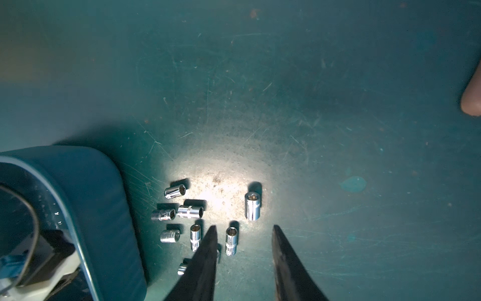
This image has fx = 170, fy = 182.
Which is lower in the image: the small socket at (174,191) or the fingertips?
In the image, the fingertips appear lower than the small socket at (174,191).
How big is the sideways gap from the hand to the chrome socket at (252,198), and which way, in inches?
Close to 0.5 in right.
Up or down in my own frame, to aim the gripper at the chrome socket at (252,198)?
Go down.
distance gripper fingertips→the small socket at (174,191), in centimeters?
I'd put it at 11.1 cm.
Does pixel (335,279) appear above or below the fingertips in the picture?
In the picture, pixel (335,279) is below the fingertips.
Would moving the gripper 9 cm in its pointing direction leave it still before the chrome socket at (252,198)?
Nope.
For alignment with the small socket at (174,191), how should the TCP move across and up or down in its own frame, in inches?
It's 2.8 in left and 1.3 in down.
